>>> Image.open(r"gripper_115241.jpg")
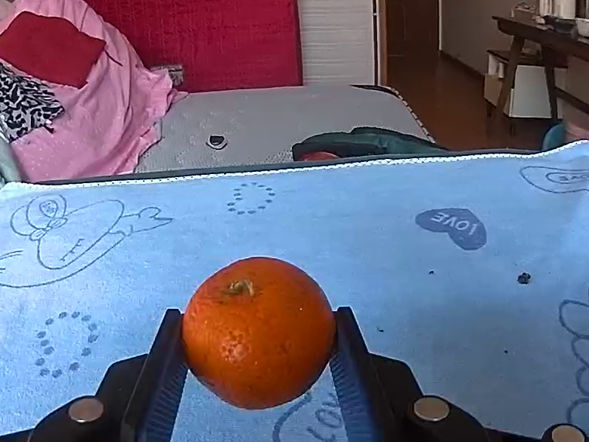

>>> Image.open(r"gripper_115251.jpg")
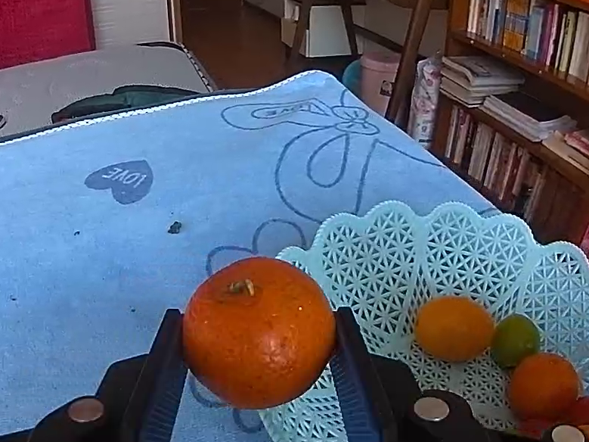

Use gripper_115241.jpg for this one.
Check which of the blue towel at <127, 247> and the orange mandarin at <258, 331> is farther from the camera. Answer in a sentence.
Comparing the blue towel at <127, 247> with the orange mandarin at <258, 331>, the object at greater depth is the blue towel.

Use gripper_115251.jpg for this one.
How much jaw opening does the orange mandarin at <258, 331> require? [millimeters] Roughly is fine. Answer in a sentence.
Measured across, the orange mandarin at <258, 331> comes to 36 mm.

